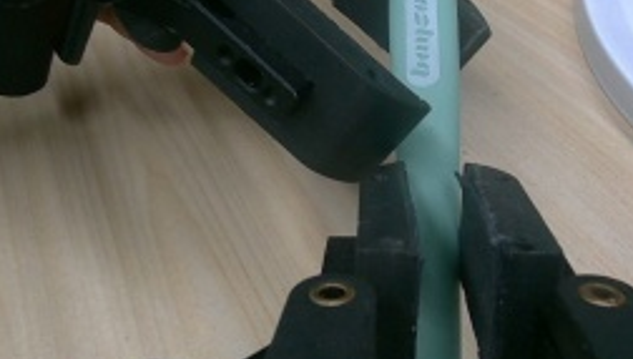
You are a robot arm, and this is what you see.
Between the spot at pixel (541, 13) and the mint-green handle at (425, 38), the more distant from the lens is the spot at pixel (541, 13).
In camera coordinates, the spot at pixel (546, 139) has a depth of 16 cm.
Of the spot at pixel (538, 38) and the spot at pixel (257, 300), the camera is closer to the spot at pixel (257, 300).
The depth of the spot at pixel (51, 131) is 21 cm.
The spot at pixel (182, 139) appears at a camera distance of 19 cm.
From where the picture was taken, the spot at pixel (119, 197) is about 18 cm away.
